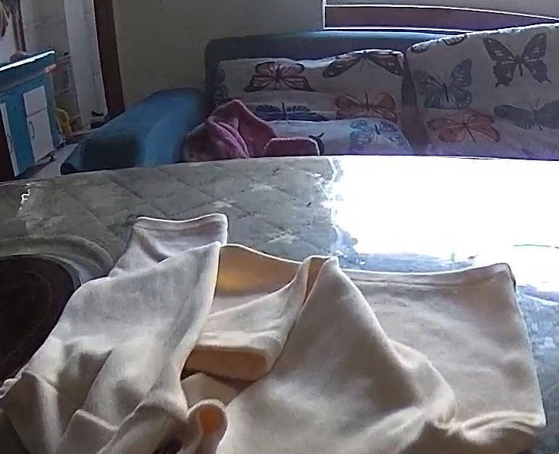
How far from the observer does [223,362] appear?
254 millimetres

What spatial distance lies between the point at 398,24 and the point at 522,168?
1735 mm

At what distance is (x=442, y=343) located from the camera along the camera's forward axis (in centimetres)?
28.2

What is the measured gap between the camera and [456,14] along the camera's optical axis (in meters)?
2.084

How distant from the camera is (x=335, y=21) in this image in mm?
2133

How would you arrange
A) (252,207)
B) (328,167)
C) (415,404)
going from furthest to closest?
(328,167) → (252,207) → (415,404)

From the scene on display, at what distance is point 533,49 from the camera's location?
1662 mm

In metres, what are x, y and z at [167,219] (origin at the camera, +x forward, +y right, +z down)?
(0.498, -0.099, -0.009)

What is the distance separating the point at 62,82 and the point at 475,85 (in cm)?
310.0

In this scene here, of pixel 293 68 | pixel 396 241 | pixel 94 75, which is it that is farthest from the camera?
pixel 94 75

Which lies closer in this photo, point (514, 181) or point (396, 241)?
point (396, 241)

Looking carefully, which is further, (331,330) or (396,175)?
(396,175)

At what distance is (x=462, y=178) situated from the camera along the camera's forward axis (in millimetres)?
538

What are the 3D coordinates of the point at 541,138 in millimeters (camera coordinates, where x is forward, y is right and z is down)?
(1673, 818, -319)

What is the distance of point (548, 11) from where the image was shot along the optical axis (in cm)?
229.8

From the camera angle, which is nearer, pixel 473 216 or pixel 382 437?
pixel 382 437

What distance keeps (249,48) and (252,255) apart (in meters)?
1.670

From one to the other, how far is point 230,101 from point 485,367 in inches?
65.83

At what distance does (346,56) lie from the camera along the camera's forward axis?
1776 mm

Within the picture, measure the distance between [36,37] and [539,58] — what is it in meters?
3.465

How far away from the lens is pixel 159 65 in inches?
80.47

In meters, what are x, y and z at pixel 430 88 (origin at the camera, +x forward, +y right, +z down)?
(1.744, 0.464, -0.461)

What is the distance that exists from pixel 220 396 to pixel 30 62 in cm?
330.7
